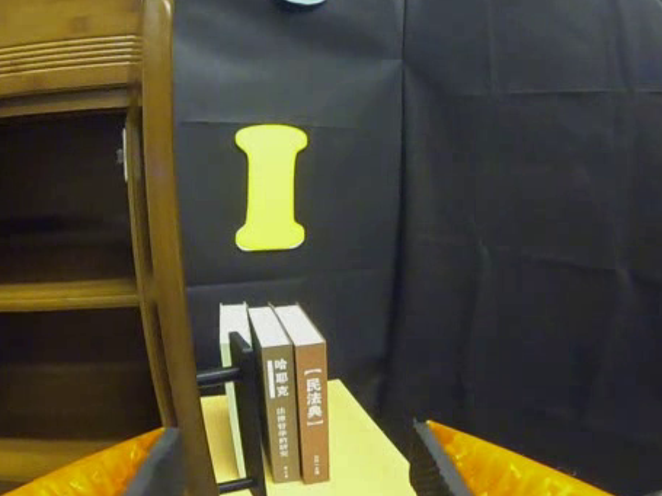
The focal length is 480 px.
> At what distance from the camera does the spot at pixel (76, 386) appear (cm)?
72.3 centimetres
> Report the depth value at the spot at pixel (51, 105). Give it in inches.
14.7 inches
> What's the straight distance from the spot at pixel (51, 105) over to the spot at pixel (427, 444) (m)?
0.447 metres
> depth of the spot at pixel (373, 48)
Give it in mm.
1122 millimetres
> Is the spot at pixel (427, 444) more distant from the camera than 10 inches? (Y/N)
N
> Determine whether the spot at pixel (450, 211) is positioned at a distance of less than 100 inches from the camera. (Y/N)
Y
